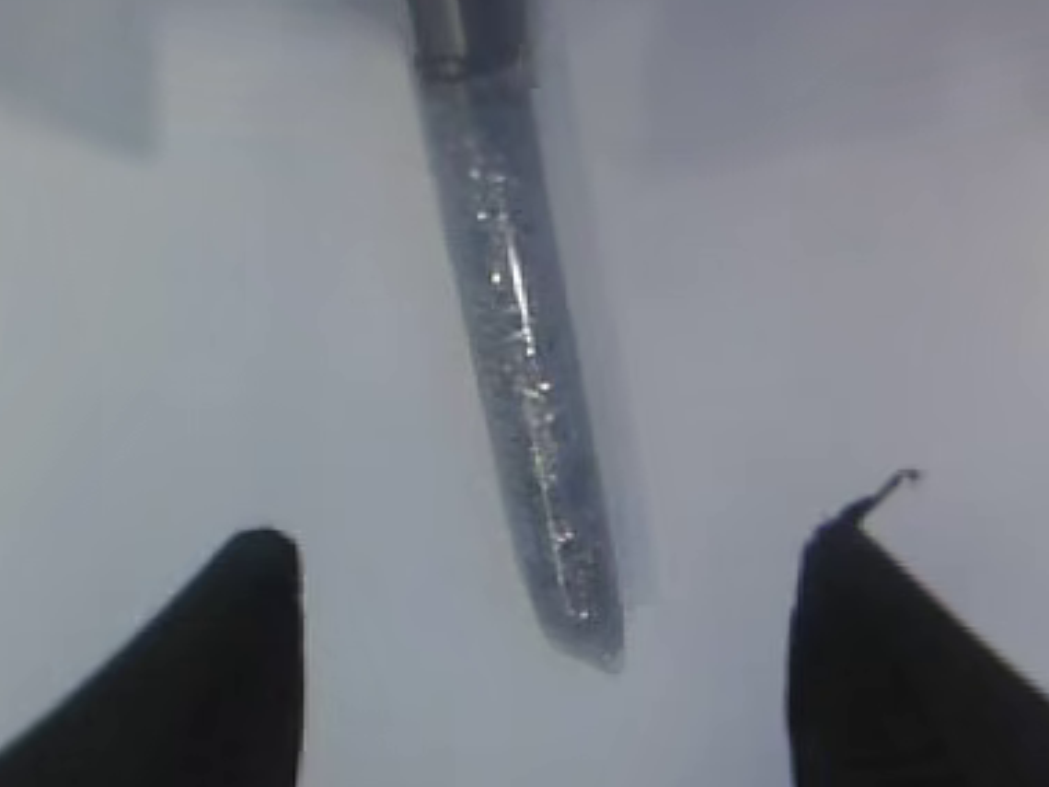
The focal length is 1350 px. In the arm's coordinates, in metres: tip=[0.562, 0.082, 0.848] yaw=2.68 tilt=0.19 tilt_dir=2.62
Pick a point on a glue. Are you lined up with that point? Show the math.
Glue: at (509, 338)
Going straight down, the gripper lands at: (440, 284)
Error right in the picture ≈ 0.008 m
Error up in the picture ≈ -0.005 m
Picture right, in the arm's axes = (cos(yaw), sin(yaw)) = (cos(2.68), sin(2.68)) = (-0.895, 0.445)
Picture up, in the arm's axes = (-sin(yaw), cos(yaw)) = (-0.445, -0.895)
Move = error right × picture right + error up × picture up = 0.008 × (-0.895, 0.445) + (-0.005) × (-0.445, -0.895) = (-0.005, 0.008) m
Target = tip + move = (0.562, 0.082) + (-0.005, 0.008) = (0.557, 0.090) m
Length of the move = √((-0.005)² + 0.008²) = 0.009 m
Lined up (within 0.02 m)? 0.009 < 0.02, so yes
